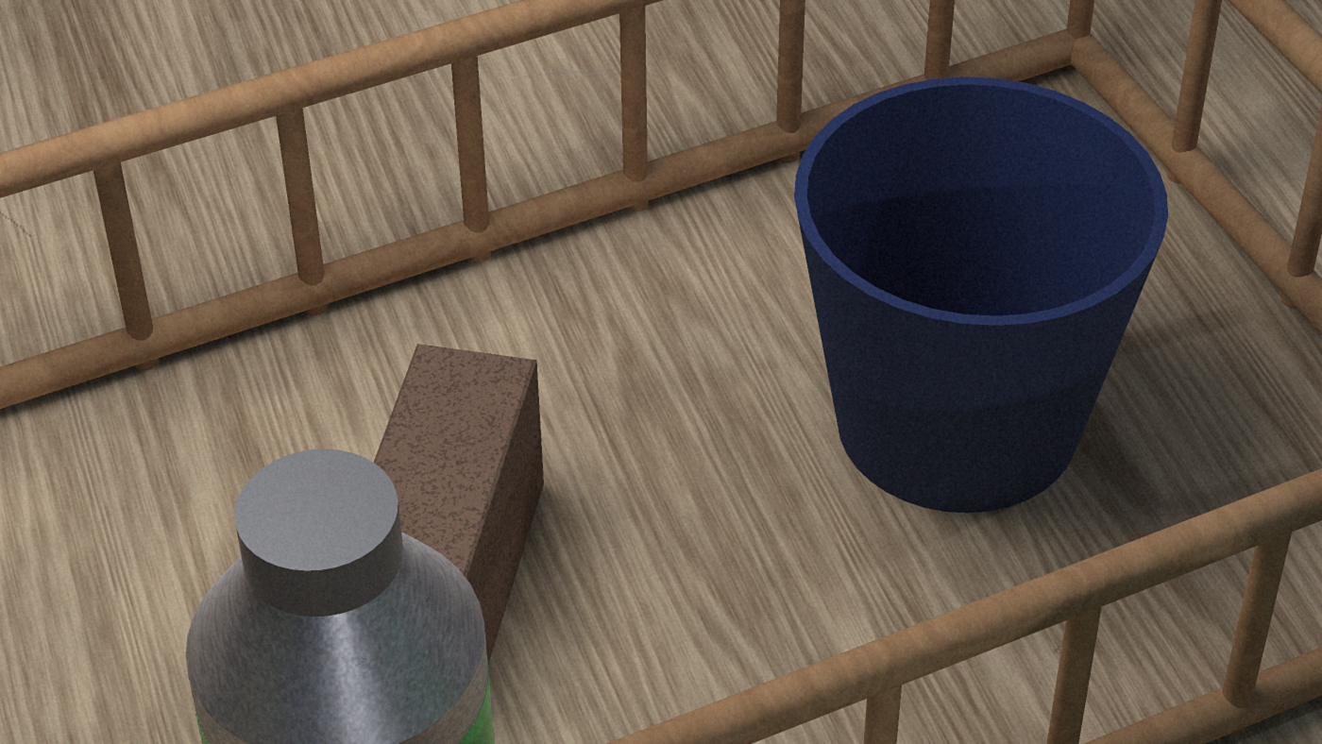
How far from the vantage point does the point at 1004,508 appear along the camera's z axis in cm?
66.5

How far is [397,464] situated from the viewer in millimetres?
616

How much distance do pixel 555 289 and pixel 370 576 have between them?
0.762 feet

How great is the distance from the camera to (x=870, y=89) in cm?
77.8

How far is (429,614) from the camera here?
514 mm

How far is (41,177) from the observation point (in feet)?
2.11

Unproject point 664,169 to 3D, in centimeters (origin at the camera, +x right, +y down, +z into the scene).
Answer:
(0.1, -5.5, 73.7)

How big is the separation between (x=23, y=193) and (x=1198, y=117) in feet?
1.05

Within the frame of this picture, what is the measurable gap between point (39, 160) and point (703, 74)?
21.6cm

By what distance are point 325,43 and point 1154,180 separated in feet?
0.89

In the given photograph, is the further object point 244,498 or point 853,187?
point 853,187

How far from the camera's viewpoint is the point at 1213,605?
2.109ft

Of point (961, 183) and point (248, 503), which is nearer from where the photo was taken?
point (248, 503)

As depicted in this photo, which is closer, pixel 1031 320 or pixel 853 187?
pixel 1031 320

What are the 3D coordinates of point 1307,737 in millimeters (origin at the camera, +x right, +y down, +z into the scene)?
(146, 83, 615)

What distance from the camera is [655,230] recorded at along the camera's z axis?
2.416 ft

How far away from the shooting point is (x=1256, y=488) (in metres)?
0.67
